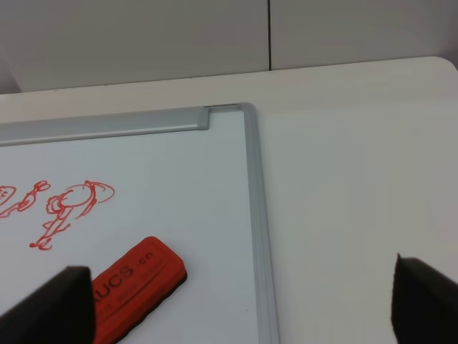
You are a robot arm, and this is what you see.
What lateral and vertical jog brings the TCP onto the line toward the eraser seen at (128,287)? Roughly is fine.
I'd say 90 mm left and 181 mm down.
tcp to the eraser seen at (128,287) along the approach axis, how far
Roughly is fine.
238 mm.
